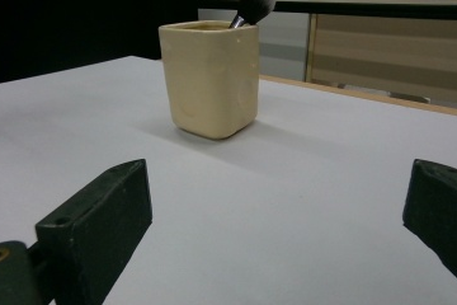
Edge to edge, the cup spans 0.098 m.
